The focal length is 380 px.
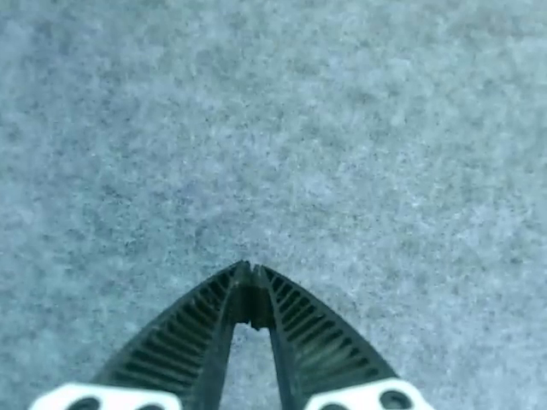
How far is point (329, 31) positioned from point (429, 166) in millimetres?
63

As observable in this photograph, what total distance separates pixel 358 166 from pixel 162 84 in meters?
0.078

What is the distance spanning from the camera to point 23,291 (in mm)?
132

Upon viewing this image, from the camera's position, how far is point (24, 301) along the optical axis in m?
0.132

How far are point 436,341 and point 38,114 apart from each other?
16.2 centimetres

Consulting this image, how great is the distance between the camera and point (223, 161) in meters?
0.139

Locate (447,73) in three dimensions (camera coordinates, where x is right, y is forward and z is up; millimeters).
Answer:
(62, 146, 50)

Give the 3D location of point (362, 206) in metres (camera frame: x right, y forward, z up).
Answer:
(0.029, 0.138, 0.000)

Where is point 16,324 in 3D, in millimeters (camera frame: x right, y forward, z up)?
(-90, 131, -40)

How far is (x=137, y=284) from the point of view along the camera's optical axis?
133 mm

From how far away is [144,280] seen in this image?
5.25 inches

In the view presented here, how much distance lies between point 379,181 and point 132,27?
0.357ft

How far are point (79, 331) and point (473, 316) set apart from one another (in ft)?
0.441

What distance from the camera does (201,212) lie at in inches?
5.38

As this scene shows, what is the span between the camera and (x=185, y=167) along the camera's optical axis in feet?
0.455

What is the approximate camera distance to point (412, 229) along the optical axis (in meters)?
0.138

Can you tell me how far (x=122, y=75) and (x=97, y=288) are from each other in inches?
3.04

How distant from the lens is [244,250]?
5.32 inches
